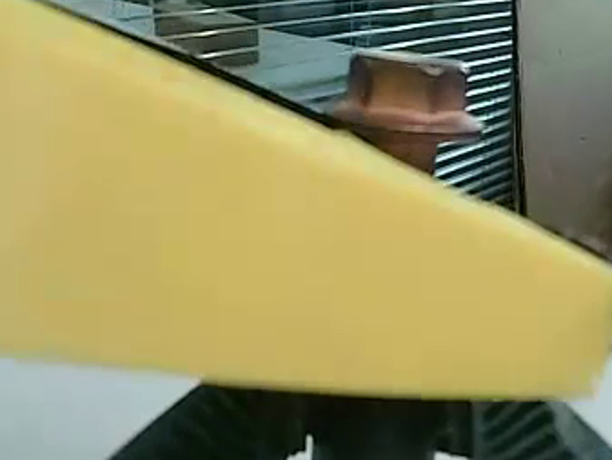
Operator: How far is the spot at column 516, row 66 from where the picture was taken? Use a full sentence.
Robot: In camera coordinates, the spot at column 516, row 66 has a depth of 50.8 inches.
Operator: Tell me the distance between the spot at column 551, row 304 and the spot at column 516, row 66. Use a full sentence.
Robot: The 3D distance between the spot at column 551, row 304 and the spot at column 516, row 66 comes to 50.0 inches.
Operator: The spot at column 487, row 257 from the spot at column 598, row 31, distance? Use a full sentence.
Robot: The vector from the spot at column 487, row 257 to the spot at column 598, row 31 has a length of 62.0 inches.
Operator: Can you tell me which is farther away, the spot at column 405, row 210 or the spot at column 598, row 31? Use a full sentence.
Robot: Comparing the spot at column 598, row 31 and the spot at column 405, row 210, the more distant object is the spot at column 598, row 31.
